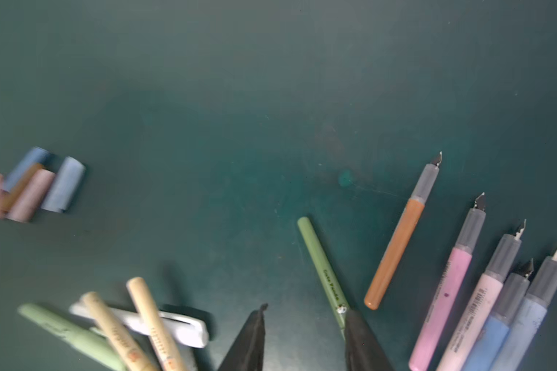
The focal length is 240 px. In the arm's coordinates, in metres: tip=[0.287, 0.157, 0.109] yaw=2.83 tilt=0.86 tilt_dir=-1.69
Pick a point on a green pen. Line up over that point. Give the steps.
Green pen: pixel (328, 280)
Where the gripper would land: (329, 306)
Gap right in the picture ≈ 0.001 m
Gap up in the picture ≈ 0.016 m
Picture right, in the arm's axes = (cos(yaw), sin(yaw)) = (cos(2.83), sin(2.83)) = (-0.952, 0.307)
Picture up, in the arm's axes = (-sin(yaw), cos(yaw)) = (-0.307, -0.952)
Move = gap right × picture right + gap up × picture up = 0.001 × (-0.952, 0.307) + 0.016 × (-0.307, -0.952) = (-0.006, -0.015) m
Goal = tip + move = (0.287, 0.157) + (-0.006, -0.015) = (0.281, 0.142) m
Length of the move = √((-0.006)² + (-0.015)²) = 0.016 m
Lined up before the move (within 0.02 m)? 0.016 < 0.02, so yes
